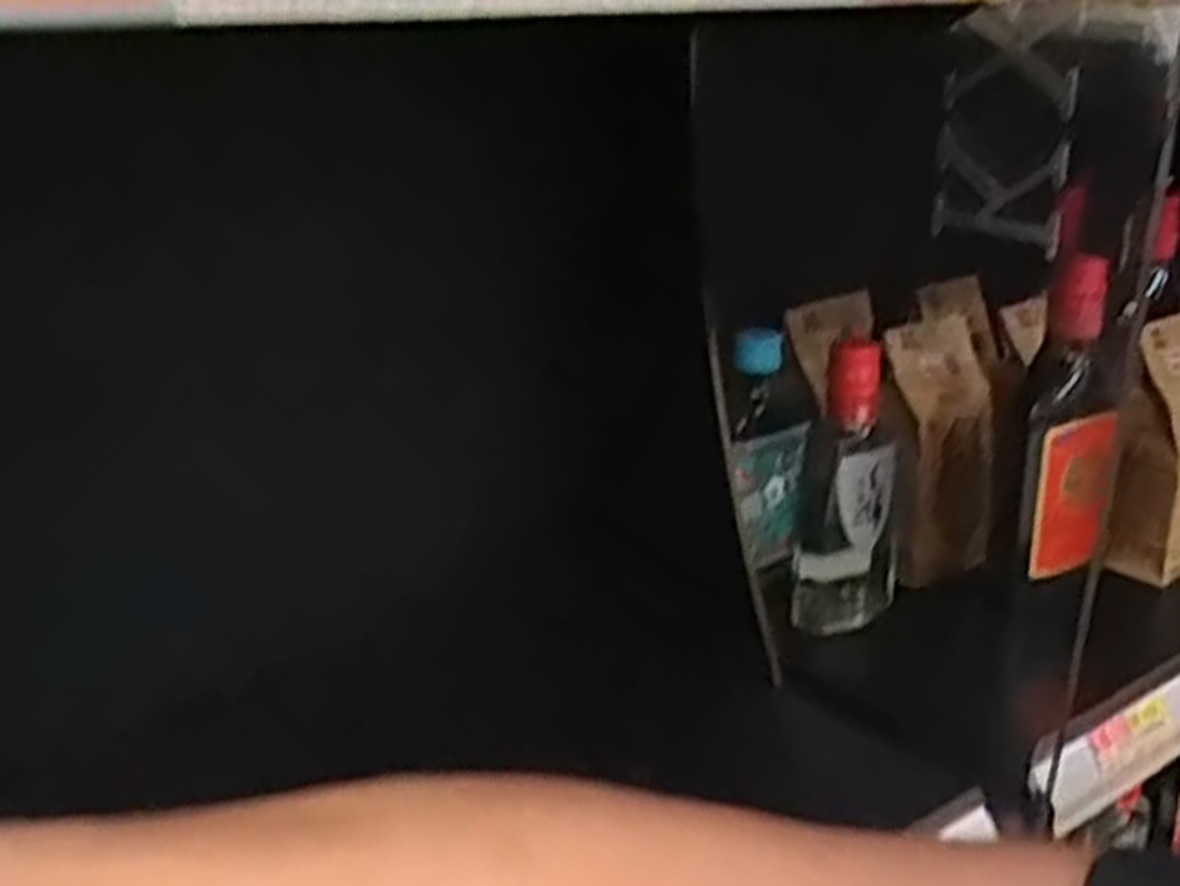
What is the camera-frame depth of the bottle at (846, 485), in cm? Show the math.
Edges: (848, 338), (842, 634)
Real span across the view ≈ 16.0 cm
Span in pixels = sqrt((848 - 842)^2 + (634 - 338)^2) = 296 px
Focal length ≈ 1250 px
Distance = focal length * real span / span in pixels = 1250 * 16.0 / 296 = 67.6 cm
